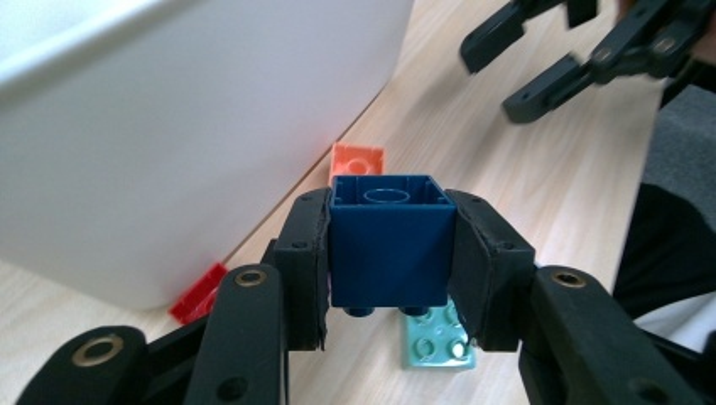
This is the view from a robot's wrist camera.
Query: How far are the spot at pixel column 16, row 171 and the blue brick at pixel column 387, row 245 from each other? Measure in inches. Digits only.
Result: 3.3
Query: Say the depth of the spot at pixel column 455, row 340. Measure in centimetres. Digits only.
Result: 17.3
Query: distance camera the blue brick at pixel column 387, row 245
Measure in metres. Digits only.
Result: 0.095
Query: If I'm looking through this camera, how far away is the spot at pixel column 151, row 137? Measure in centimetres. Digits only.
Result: 9.9
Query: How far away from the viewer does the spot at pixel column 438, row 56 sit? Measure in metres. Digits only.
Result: 0.301
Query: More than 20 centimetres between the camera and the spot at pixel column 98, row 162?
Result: no
